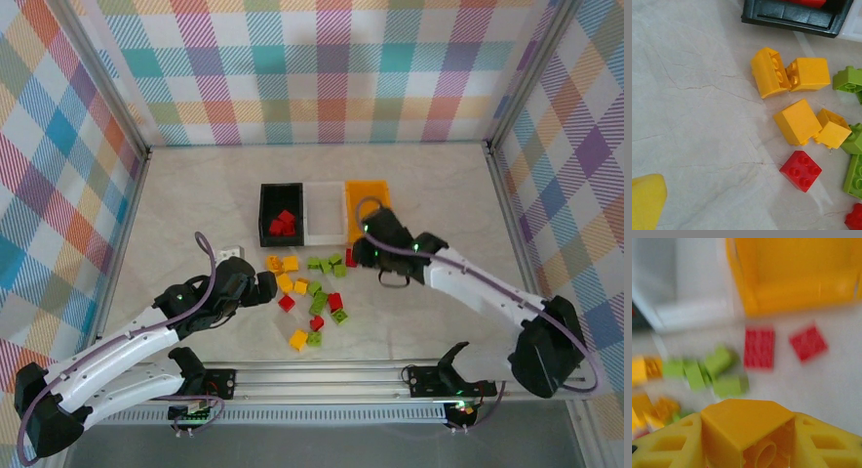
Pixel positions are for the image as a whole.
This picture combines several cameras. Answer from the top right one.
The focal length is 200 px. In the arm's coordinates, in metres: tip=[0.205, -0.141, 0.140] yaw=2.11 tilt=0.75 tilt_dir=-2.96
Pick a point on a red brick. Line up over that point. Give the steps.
Red brick: pixel (802, 170)
Going straight down, the gripper lands at: (727, 169)
Offset right in the picture ≈ 0.076 m
Offset up in the picture ≈ -0.002 m
Picture right, in the arm's axes = (cos(yaw), sin(yaw)) = (cos(2.11), sin(2.11)) = (-0.513, 0.858)
Picture up, in the arm's axes = (-sin(yaw), cos(yaw)) = (-0.858, -0.513)
Move = offset right * picture right + offset up * picture up = 0.076 * (-0.513, 0.858) + (-0.002) * (-0.858, -0.513) = (-0.037, 0.066) m
Goal = tip + move = (0.205, -0.141) + (-0.037, 0.066) = (0.168, -0.075) m
Length of the move = sqrt((-0.037)^2 + 0.066^2) = 0.076 m
Already lined up (within 0.02 m)? 0.076 >= 0.02, so no
